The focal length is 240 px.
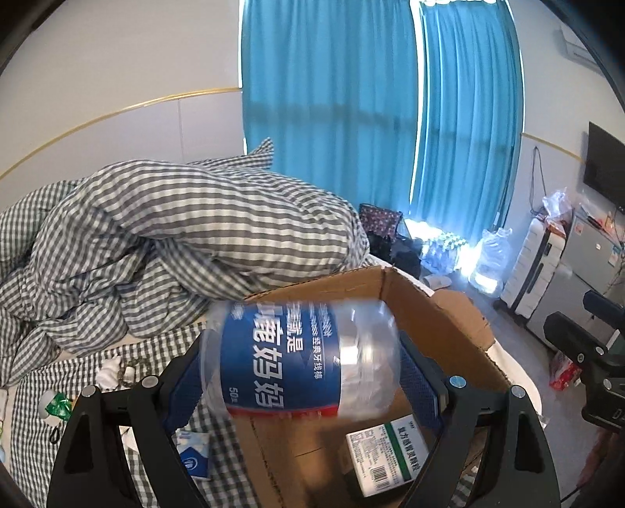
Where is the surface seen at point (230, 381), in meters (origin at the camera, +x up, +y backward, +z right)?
(-0.044, -0.083, -0.028)

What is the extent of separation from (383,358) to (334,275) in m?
0.246

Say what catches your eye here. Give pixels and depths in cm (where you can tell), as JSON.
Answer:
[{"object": "open cardboard box", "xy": [441, 324], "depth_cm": 26.3}, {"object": "blue label", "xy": [300, 359], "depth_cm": 8.6}, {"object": "bunched checked duvet", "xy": [175, 242]}, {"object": "green packet", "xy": [58, 404]}]

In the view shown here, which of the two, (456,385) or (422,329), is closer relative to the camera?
(456,385)

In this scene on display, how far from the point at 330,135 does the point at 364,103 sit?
401 mm

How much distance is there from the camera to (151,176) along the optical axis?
0.919 feet

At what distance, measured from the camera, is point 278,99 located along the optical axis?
1149mm

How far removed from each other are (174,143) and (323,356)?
128.2 cm

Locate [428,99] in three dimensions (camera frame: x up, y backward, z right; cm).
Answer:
(146.5, -151.0, 108.8)

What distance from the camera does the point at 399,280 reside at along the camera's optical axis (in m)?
0.335

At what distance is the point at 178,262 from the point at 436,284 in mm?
1540

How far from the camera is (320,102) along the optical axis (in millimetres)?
1277

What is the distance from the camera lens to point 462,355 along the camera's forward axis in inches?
9.09

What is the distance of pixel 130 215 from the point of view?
0.298 m

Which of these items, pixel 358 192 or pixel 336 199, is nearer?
pixel 336 199

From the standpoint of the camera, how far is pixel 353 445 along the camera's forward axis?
189 mm

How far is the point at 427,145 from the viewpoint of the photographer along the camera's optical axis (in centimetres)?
174.9

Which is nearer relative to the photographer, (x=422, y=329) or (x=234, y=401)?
(x=234, y=401)
